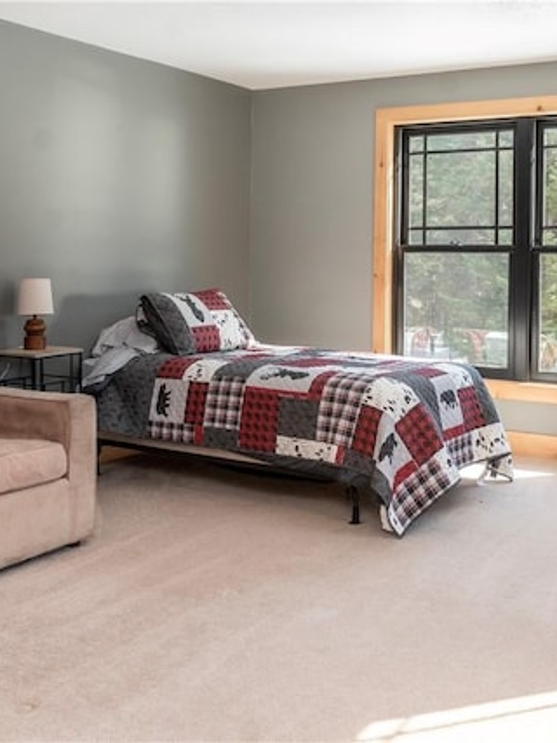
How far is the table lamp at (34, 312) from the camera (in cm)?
431.6
